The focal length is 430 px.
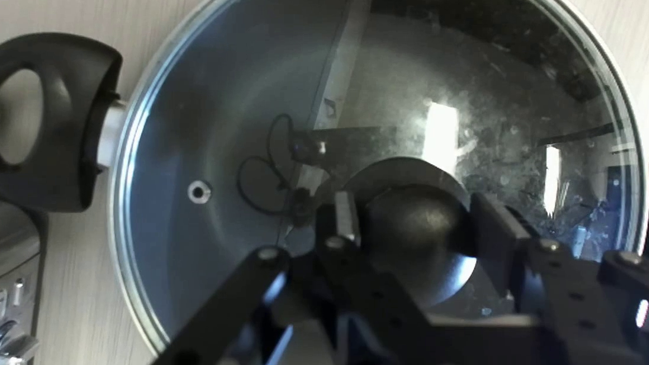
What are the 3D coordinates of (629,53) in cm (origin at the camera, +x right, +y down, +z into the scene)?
(21.9, -9.3, 30.7)

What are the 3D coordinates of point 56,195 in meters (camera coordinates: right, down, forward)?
(-0.131, 0.006, 0.215)

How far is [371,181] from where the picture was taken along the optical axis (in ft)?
0.568

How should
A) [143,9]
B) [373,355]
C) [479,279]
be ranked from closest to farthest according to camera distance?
[373,355] < [479,279] < [143,9]

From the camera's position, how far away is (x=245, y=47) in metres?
0.197

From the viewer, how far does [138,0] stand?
0.934 feet

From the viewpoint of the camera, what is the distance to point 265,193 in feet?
0.682

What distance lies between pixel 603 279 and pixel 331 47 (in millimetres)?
139

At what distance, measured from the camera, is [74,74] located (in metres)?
0.207

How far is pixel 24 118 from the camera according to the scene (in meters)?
0.293

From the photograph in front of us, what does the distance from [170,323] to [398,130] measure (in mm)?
141

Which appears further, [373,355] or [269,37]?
[269,37]

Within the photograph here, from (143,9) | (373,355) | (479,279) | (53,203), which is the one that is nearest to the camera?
(373,355)

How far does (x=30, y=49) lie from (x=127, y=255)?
0.356 ft

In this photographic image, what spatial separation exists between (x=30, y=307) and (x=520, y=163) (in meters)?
0.301

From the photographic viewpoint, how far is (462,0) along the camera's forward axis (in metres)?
0.195

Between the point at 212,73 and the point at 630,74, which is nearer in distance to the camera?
the point at 212,73

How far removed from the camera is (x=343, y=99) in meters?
0.201

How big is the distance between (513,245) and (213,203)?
13.5 centimetres

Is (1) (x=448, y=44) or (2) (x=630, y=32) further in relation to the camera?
(2) (x=630, y=32)

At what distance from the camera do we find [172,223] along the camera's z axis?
0.679ft

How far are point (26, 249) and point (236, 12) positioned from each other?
0.193 m

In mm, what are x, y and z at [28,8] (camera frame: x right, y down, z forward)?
(-191, -113, 283)
